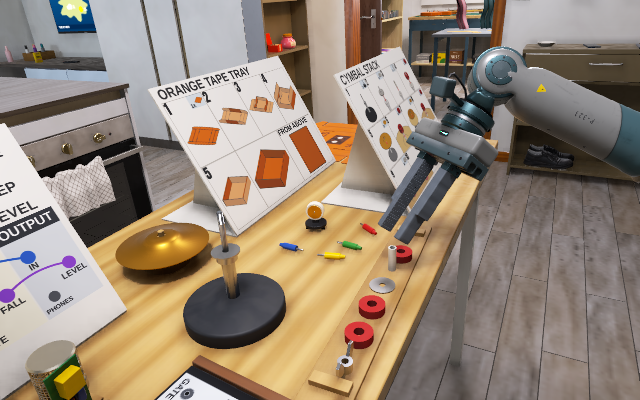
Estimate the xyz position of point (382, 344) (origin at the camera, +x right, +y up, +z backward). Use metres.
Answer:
(0.078, -0.180, -0.544)

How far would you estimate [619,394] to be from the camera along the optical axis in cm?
141.1

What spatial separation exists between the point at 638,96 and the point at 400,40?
11.978 feet

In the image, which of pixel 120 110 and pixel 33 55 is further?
pixel 33 55

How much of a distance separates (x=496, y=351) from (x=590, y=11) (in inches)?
89.97

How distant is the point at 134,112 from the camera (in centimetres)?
404.3

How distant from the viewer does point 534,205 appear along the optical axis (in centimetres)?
263.5

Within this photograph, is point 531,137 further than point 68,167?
Yes

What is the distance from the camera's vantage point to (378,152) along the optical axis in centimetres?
82.2

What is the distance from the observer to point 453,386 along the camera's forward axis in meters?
1.474

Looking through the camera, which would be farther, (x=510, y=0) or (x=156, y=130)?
(x=156, y=130)

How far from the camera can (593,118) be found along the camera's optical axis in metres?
0.569

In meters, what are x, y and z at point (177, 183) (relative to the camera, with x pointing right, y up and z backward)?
(-1.065, 0.123, -3.273)

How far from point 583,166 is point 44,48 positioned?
5532 millimetres

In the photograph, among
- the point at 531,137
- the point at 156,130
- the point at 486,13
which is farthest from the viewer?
the point at 486,13

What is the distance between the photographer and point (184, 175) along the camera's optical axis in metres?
3.416

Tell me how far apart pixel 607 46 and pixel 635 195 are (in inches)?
36.08

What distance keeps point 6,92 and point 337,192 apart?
149.6 cm

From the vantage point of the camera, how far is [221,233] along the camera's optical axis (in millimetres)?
556

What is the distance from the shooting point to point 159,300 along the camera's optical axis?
0.650 meters

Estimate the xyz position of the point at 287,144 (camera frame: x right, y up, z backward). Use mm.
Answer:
(-75, 128, -1006)

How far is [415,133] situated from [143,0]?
11.676ft

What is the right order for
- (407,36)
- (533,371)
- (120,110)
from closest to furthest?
1. (533,371)
2. (120,110)
3. (407,36)
